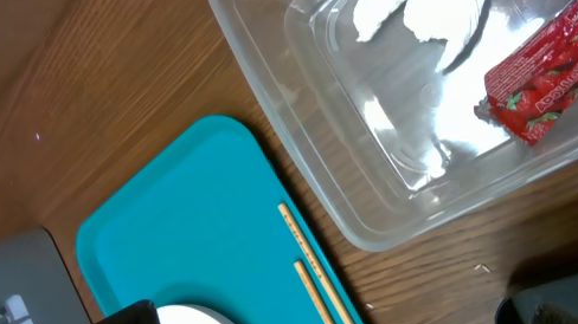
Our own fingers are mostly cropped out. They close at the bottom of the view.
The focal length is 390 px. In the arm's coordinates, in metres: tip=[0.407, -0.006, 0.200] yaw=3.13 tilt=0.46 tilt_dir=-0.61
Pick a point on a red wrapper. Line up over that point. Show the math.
Red wrapper: at (537, 82)
Spot straight below the gripper: (448, 184)
Gap right in the image ≈ 0.050 m
Gap up in the image ≈ 0.069 m
Image right, in the arm's axes = (cos(yaw), sin(yaw)) = (cos(3.13), sin(3.13)) = (-1.000, 0.012)
Image up, in the arm's axes = (-sin(yaw), cos(yaw)) = (-0.012, -1.000)
Move = gap right · image right + gap up · image up = 0.050 · (-1.000, 0.012) + 0.069 · (-0.012, -1.000) = (-0.051, -0.068) m
Target = tip + move = (0.407, -0.006) + (-0.051, -0.068) = (0.356, -0.074) m
Distance to move = √((-0.051)² + (-0.068)²) = 0.085 m
Already lined up (within 0.02 m)? 0.085 ≥ 0.02, so no
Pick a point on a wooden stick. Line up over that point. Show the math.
Wooden stick: at (296, 232)
Spot straight below the gripper: (448, 184)
Gap right in the image ≈ -0.124 m
Gap up in the image ≈ -0.051 m
Image right, in the arm's axes = (cos(yaw), sin(yaw)) = (cos(3.13), sin(3.13)) = (-1.000, 0.012)
Image up, in the arm's axes = (-sin(yaw), cos(yaw)) = (-0.012, -1.000)
Move = gap right · image right + gap up · image up = -0.124 · (-1.000, 0.012) + (-0.051) · (-0.012, -1.000) = (0.125, 0.050) m
Target = tip + move = (0.407, -0.006) + (0.125, 0.050) = (0.532, 0.044) m
Distance to move = √(0.125² + 0.050²) = 0.135 m
Already lined up (within 0.02 m)? 0.135 ≥ 0.02, so no
